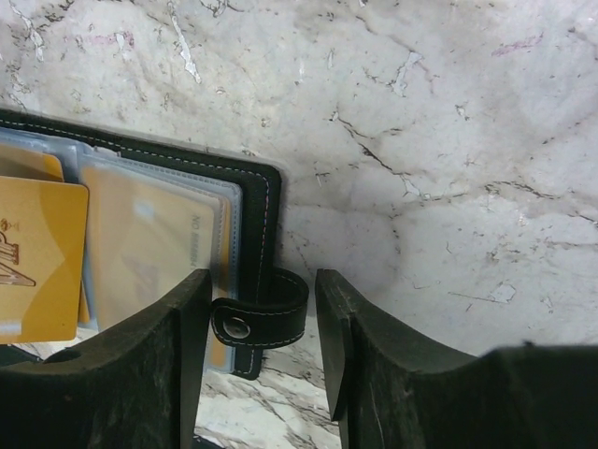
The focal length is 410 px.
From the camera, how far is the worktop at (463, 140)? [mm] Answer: 117 mm
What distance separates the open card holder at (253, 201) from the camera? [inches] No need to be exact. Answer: 5 in
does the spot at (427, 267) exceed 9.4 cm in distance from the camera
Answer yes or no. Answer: Yes
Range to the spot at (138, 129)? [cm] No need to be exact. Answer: 14 cm
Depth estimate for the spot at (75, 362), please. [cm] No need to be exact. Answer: 7 cm
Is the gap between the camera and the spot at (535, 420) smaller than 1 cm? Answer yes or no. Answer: No
